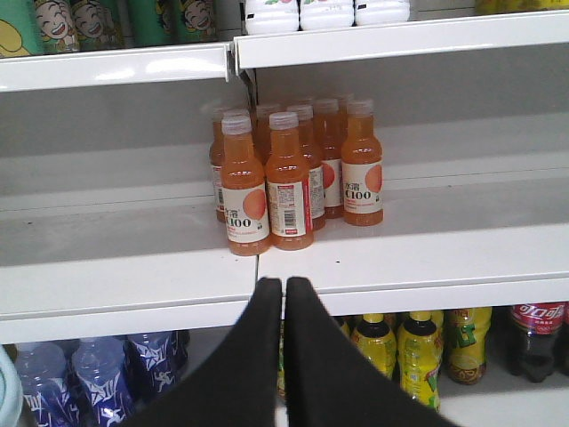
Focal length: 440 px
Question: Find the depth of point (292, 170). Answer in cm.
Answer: Approximately 60.7 centimeters.

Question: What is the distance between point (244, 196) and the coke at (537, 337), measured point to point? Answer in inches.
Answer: Approximately 20.9 inches.

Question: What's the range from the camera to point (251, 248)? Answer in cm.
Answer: Approximately 63.4 centimeters.

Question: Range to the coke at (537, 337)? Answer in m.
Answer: Approximately 0.719 meters.

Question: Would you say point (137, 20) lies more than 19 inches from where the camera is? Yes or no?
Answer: Yes.

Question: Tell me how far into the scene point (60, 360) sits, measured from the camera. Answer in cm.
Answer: Approximately 66.2 centimeters.

